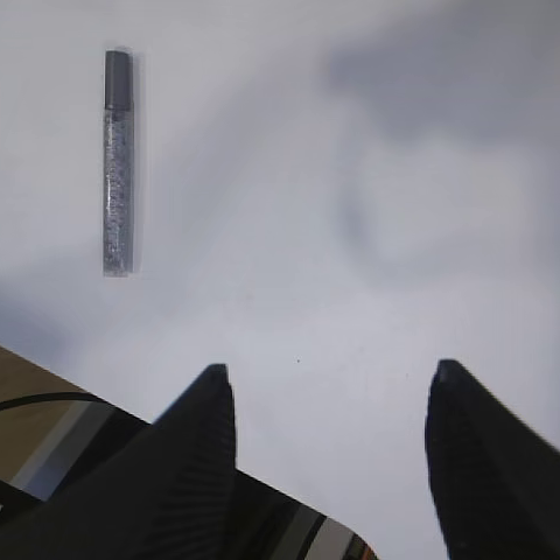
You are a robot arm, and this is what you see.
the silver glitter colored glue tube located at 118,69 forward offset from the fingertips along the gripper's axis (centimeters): 25.1
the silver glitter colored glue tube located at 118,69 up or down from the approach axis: up
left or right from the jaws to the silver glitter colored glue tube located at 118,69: left
